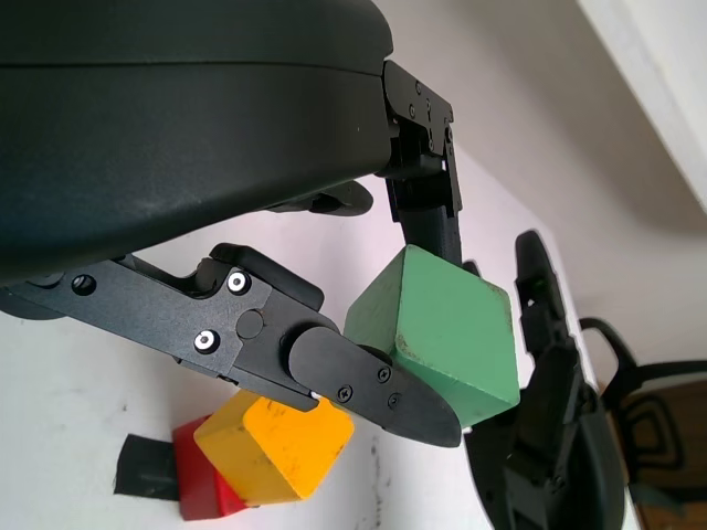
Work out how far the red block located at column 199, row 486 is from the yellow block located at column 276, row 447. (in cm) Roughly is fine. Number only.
7
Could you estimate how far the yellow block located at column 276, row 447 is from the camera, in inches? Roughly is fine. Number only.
7
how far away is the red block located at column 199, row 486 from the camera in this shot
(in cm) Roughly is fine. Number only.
21
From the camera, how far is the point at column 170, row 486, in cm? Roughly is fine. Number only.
23
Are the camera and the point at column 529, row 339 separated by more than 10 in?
nope
